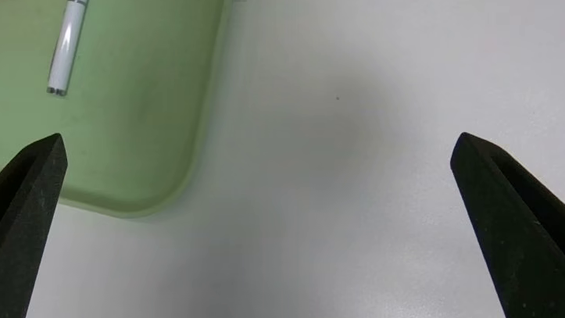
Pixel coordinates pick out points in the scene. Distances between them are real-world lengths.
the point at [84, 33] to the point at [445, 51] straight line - 6.7 in
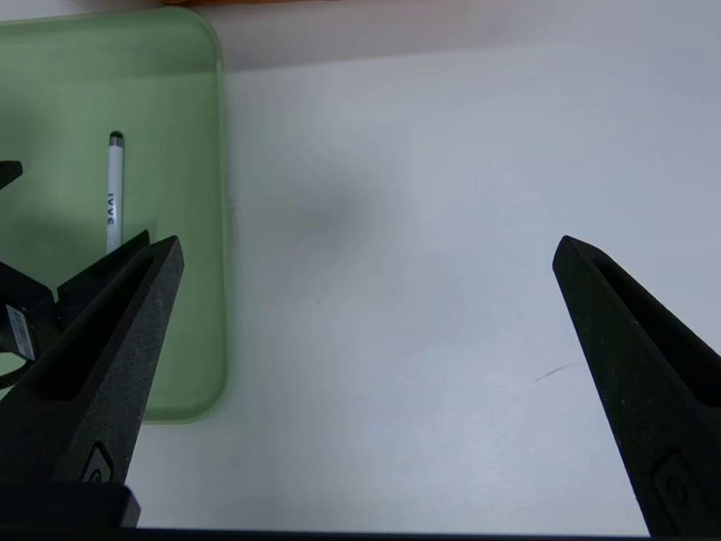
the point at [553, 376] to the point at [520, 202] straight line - 4.4 in
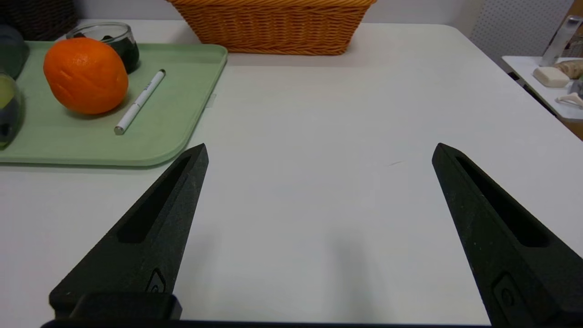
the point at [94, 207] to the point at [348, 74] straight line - 13.0 in
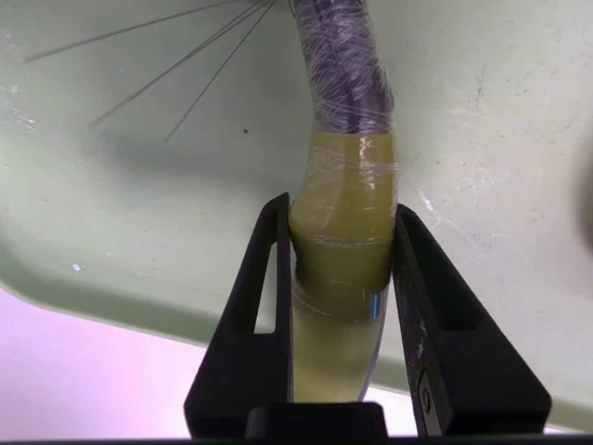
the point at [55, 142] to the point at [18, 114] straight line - 0.6 in
